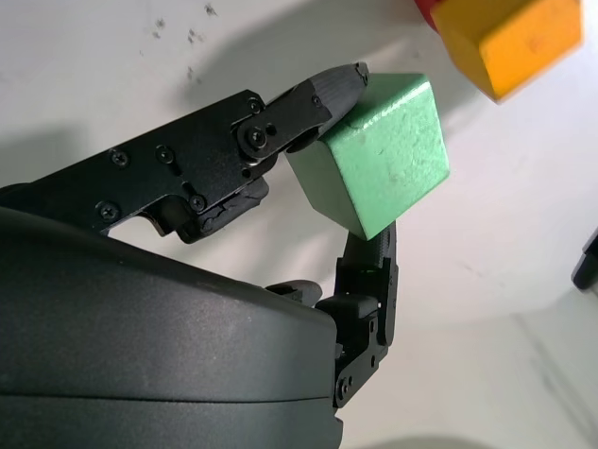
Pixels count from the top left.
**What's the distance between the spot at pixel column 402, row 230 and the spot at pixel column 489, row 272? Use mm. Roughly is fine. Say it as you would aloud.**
two hundred fifty millimetres

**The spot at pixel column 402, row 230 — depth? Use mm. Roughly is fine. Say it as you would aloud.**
four hundred fifty-one millimetres

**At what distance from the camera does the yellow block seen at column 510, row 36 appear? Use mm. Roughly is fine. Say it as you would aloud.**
one hundred seventy-eight millimetres

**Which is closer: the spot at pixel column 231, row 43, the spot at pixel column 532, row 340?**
the spot at pixel column 231, row 43

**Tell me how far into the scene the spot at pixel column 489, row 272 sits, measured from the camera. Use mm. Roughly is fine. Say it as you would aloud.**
six hundred one millimetres

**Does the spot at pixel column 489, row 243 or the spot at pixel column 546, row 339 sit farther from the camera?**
the spot at pixel column 546, row 339

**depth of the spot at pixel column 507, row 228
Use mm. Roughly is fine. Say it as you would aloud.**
five hundred eleven millimetres

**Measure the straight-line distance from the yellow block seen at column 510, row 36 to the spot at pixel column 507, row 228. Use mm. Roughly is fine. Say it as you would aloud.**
three hundred ninety-four millimetres

